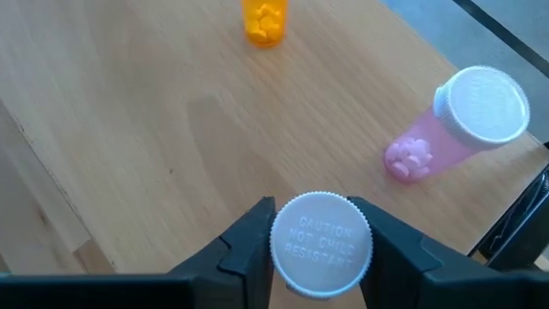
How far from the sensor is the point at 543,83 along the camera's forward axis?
1310 millimetres

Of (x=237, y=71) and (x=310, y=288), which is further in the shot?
(x=237, y=71)

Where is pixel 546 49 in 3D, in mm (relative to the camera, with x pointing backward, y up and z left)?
(-1368, 482, -1246)

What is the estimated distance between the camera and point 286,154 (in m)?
0.150

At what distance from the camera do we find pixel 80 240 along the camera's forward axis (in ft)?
0.905

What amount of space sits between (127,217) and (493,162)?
0.179 m

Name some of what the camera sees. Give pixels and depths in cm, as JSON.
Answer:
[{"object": "orange bottle", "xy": [264, 11], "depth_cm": 14.8}, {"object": "pink bottle", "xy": [458, 127], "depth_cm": 9.2}]

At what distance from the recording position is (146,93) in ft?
0.521

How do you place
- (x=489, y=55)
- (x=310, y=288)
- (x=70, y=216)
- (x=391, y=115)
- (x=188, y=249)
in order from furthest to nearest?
(x=489, y=55), (x=70, y=216), (x=391, y=115), (x=188, y=249), (x=310, y=288)

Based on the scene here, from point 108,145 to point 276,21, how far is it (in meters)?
0.101

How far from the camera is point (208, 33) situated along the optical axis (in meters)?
0.171

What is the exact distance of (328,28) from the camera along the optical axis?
6.87 inches

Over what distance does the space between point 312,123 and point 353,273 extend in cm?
9.2

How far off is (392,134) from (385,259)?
0.093 m

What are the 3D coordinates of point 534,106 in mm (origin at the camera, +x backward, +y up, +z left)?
(-1272, 202, -1104)

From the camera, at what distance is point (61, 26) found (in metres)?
0.170

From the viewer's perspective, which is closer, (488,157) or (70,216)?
(488,157)

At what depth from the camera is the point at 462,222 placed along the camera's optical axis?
0.467 feet
